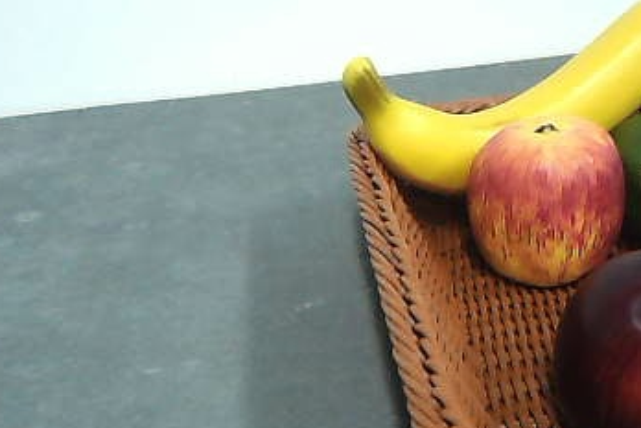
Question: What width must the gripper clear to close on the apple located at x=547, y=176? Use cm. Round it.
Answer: 7 cm

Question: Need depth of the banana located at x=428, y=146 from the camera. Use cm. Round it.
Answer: 39 cm

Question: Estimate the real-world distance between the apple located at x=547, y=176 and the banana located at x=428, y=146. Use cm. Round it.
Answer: 7 cm

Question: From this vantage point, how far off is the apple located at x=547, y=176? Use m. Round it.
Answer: 0.34 m

